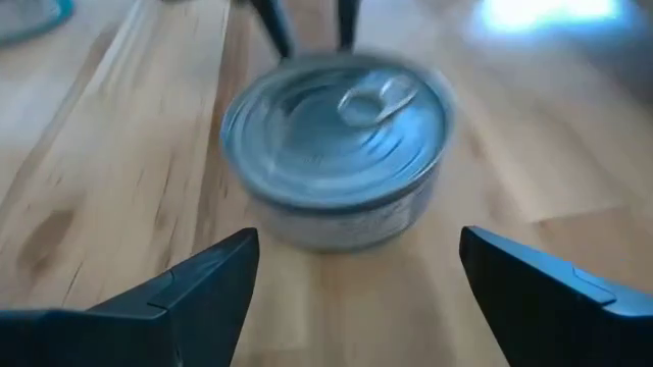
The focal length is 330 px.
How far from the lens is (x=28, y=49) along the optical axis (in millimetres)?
264

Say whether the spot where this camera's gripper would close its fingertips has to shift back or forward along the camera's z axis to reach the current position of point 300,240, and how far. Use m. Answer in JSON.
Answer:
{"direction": "forward", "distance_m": 0.019}

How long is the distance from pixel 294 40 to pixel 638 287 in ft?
0.755

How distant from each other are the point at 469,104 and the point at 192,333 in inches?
6.63

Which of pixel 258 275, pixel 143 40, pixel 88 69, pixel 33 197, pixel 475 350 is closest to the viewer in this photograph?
pixel 475 350

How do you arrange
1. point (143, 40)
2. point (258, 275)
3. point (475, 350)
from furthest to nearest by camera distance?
point (143, 40) > point (258, 275) > point (475, 350)

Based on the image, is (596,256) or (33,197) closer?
(596,256)

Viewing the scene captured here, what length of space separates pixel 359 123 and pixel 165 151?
111 mm

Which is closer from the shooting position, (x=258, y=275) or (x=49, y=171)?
(x=258, y=275)

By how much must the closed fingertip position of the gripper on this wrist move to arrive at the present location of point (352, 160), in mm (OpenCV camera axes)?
(-4, -27, 4)

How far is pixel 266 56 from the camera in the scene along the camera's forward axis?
0.743ft

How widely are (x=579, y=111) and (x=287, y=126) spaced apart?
0.492 ft

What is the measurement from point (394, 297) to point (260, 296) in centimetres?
4.8

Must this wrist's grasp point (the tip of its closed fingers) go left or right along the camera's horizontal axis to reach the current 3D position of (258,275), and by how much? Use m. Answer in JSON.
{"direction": "left", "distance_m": 0.039}

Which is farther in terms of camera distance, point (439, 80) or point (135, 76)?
point (135, 76)

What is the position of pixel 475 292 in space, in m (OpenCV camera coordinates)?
(0.042, 0.032, 0.097)

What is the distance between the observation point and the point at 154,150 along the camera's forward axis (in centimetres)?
17.6

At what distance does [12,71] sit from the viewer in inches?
9.55

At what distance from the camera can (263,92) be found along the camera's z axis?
0.446ft

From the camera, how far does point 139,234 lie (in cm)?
14.2

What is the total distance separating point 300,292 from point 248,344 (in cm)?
2.4

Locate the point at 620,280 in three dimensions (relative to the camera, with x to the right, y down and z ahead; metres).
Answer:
(0.100, 0.033, 0.114)

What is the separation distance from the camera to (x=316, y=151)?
117 millimetres

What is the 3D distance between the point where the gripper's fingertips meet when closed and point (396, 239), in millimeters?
27

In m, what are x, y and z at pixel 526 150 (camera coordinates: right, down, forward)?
(0.091, -0.016, 0.155)

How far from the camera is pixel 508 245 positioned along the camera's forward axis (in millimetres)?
89

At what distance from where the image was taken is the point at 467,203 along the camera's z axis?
13.9 centimetres
